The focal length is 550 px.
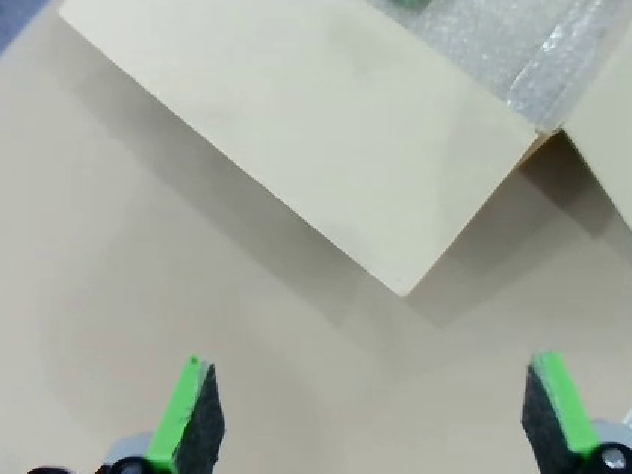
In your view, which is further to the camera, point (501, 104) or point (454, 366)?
point (454, 366)

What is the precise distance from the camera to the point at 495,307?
373 millimetres

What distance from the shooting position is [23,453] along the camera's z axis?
1.218 ft

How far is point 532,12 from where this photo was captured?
1.279 ft

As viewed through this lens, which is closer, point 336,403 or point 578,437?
point 578,437

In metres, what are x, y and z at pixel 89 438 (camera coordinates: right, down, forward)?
(-0.172, 0.152, 0.371)

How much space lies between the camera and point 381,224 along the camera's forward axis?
32.4cm

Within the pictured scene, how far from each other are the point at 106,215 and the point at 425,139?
244 mm

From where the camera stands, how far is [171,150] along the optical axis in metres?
0.403

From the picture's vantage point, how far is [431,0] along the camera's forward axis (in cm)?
39.5

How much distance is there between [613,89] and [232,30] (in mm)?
239

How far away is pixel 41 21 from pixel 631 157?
1.600 feet

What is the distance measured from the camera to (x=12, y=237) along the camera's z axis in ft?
1.311

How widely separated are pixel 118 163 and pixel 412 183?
0.751 ft

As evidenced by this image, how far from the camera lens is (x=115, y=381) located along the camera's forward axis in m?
0.378

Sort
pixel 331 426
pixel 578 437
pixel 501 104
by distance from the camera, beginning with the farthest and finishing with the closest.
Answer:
pixel 331 426
pixel 501 104
pixel 578 437

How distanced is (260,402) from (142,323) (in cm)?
10.2

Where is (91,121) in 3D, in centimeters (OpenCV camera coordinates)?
(-18.2, -9.2, 41.1)

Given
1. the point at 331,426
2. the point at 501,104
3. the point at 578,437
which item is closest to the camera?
the point at 578,437

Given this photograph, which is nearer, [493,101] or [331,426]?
[493,101]

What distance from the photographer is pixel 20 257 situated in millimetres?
397

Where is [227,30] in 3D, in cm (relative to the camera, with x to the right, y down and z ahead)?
(-5.8, -13.2, 33.3)

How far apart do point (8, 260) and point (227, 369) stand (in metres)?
0.202
